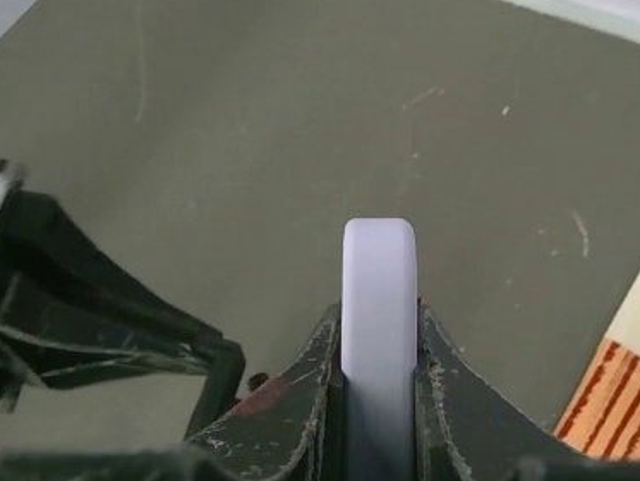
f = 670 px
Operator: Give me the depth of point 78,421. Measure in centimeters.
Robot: About 56.0 centimeters from the camera.
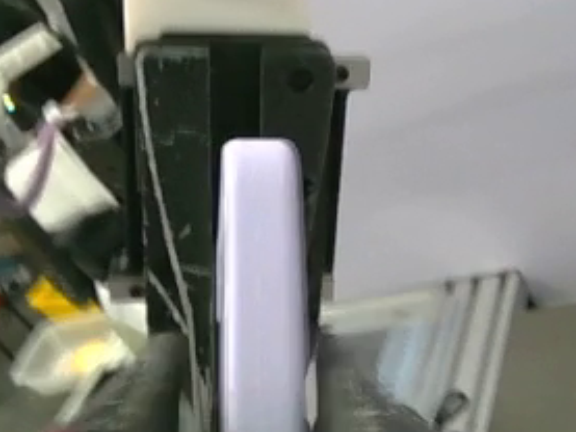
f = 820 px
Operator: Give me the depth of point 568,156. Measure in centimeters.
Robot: About 73.7 centimeters from the camera.
